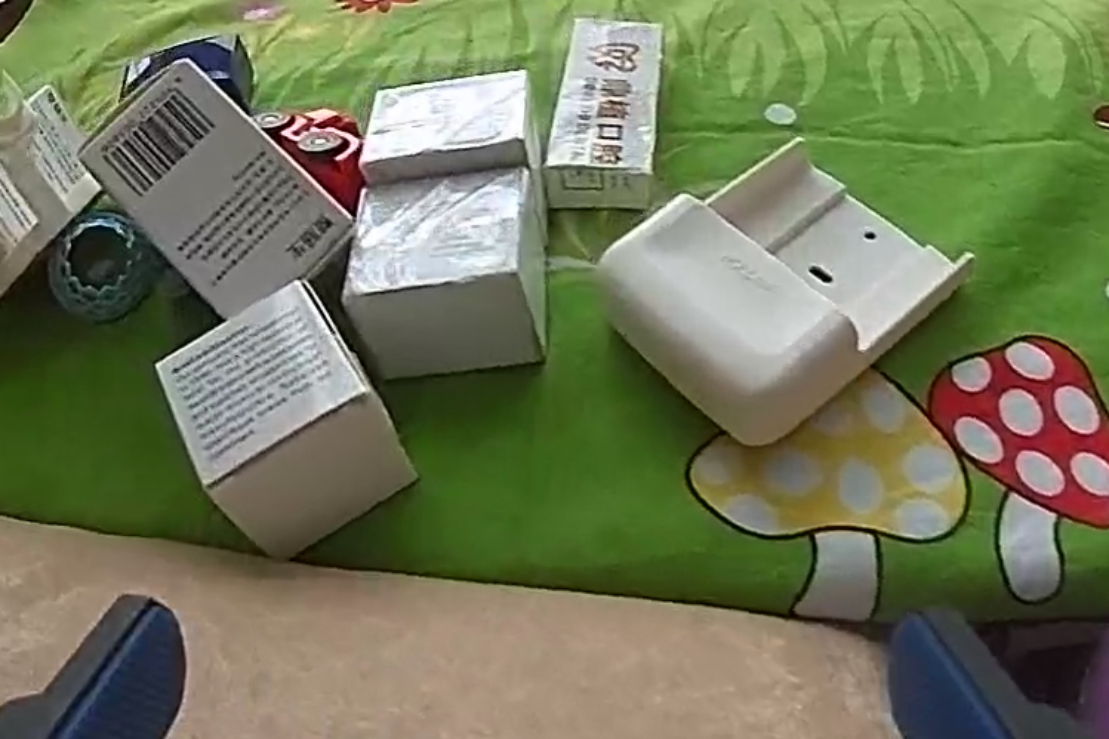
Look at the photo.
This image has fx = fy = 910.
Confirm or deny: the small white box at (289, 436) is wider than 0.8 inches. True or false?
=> true
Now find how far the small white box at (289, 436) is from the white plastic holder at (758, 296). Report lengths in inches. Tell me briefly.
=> About 4.2 inches.
